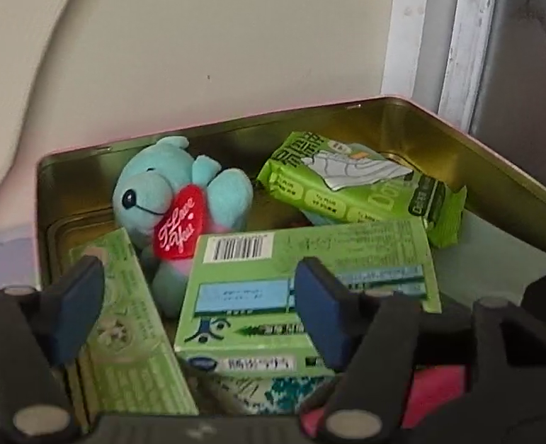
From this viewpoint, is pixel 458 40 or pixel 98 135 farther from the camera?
pixel 458 40

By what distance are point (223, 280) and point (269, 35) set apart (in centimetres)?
24.3

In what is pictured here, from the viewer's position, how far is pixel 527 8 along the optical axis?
16.55 inches

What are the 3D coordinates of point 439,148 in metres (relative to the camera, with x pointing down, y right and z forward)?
(-0.055, 0.134, 0.406)

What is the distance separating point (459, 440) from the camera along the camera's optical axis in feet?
0.20

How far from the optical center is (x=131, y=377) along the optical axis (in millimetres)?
231

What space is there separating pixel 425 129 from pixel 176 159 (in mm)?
207

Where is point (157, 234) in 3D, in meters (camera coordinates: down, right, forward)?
(0.008, -0.070, 0.316)

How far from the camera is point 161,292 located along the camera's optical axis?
30.4 cm

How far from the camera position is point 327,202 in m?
0.31

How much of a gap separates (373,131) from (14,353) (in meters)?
0.40

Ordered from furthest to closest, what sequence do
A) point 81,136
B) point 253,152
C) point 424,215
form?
point 253,152, point 81,136, point 424,215

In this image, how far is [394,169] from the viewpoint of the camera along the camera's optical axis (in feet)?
1.13

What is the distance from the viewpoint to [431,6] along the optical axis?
1.518 feet

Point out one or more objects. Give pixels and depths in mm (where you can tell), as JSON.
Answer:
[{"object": "turquoise plush bear", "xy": [183, 203], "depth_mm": 308}, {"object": "green wipes packet", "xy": [360, 189], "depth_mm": 309}, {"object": "gold tin box", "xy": [522, 178], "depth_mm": 333}, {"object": "green carton", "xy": [282, 292]}]

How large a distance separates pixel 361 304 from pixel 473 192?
11.98 inches

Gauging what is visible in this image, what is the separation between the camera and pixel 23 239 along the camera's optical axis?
36.4 cm

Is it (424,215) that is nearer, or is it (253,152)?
(424,215)
